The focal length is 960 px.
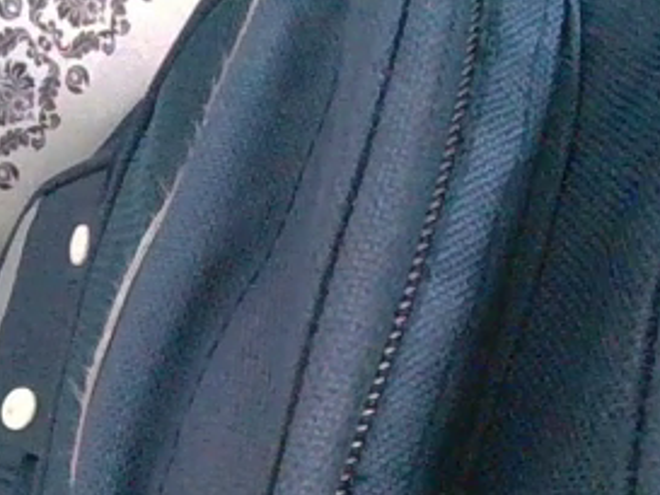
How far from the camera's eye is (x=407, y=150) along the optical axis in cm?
9.3

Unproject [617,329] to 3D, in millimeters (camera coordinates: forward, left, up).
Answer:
(94, -28, -8)

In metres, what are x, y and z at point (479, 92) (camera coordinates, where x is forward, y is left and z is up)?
(0.100, -0.015, 0.015)

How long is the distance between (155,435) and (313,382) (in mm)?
37

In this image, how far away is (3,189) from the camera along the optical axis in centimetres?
46.1

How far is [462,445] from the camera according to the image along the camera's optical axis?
0.332 ft

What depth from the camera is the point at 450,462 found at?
100 millimetres

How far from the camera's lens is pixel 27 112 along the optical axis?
457 mm

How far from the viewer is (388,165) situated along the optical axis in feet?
0.303

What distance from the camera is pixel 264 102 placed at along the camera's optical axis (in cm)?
12.0

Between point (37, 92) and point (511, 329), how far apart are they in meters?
0.397

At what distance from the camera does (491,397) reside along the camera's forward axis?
102 millimetres

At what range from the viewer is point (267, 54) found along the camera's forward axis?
0.121 meters

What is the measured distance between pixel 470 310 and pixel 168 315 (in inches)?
1.52

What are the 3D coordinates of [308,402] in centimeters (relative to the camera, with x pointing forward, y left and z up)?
(8.6, 0.2, -1.4)

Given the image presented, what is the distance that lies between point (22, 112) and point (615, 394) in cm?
41.1
